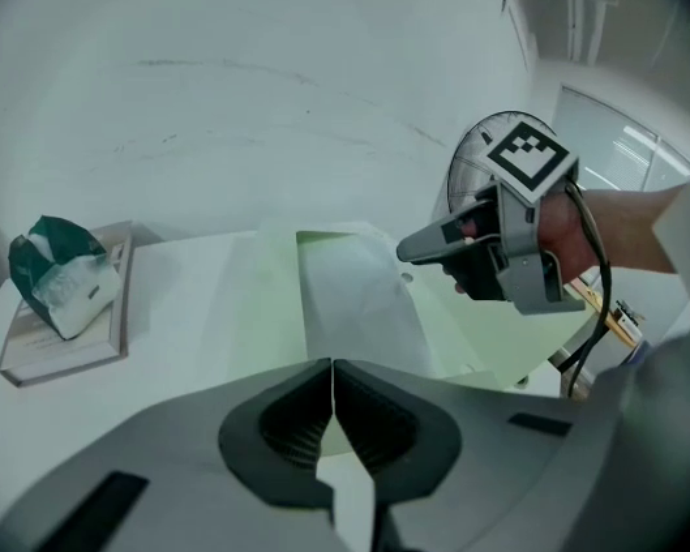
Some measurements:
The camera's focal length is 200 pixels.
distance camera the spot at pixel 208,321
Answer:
Roughly 8.4 in
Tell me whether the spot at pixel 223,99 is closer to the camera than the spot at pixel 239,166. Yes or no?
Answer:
Yes
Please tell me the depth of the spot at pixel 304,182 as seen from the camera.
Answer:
Roughly 17.7 in
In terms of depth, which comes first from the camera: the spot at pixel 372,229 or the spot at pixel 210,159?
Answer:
The spot at pixel 210,159
